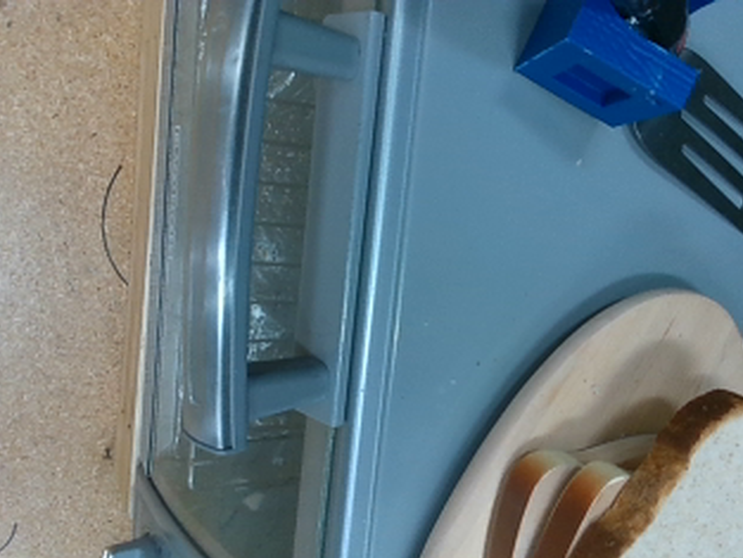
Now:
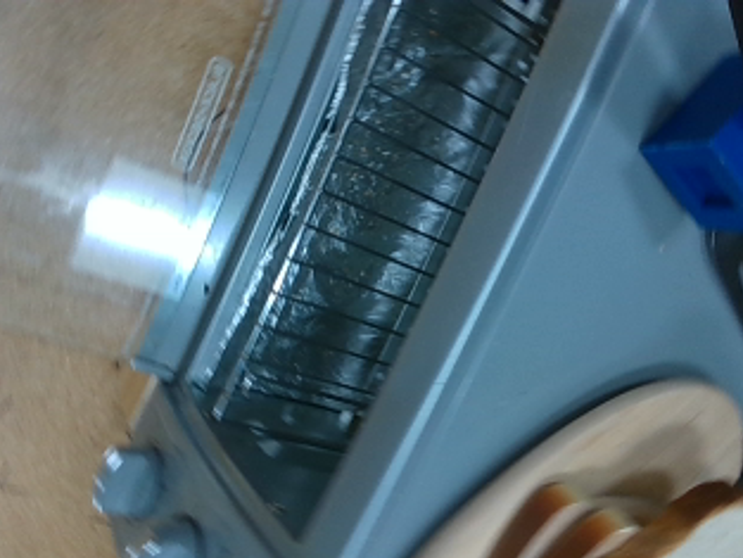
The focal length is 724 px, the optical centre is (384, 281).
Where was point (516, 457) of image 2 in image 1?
[485, 435]
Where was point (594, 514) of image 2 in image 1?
[576, 474]
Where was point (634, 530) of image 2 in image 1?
[625, 478]
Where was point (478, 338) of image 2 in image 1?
[390, 326]
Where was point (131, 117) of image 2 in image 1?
[25, 211]
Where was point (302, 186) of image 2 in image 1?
hidden
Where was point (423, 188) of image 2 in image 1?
hidden
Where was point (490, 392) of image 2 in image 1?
[428, 379]
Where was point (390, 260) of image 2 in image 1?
hidden
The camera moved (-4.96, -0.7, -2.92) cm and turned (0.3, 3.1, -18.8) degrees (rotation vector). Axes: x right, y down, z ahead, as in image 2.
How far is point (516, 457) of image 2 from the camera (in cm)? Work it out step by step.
Same point in image 1: (485, 435)
Lens distortion: small
Corrected for the turn = (485, 435) rotated by (-0.3, -3.1, 18.8) degrees = (391, 456)
Shift in x = 391 − 516 = -125 px
Pixels from centre = 391 − 384 = 7 px
Depth = (focal length × move right − pixels from centre × move ahead) ÷ shift = (724 × (-4.96) − 7 × (-2.92)) ÷ (-125) = (-3591.04 − (-20.44)) ÷ (-125) = -3570.6 ÷ (-125) = 28.6 cm
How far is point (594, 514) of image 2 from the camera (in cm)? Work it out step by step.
Same point in image 1: (576, 474)
Lens distortion: small
Corrected for the turn = (576, 474) rotated by (-0.3, -3.1, 18.8) degrees = (464, 521)
Shift in x = 464 − 594 = -130 px
Pixels from centre = 464 − 384 = 80 px
Depth = (focal length × move right − pixels from centre × move ahead) ÷ shift = (724 × (-4.96) − 80 × (-2.92)) ÷ (-130) = (-3591.04 − (-233.6)) ÷ (-130) = -3357.44 ÷ (-130) = 25.8 cm
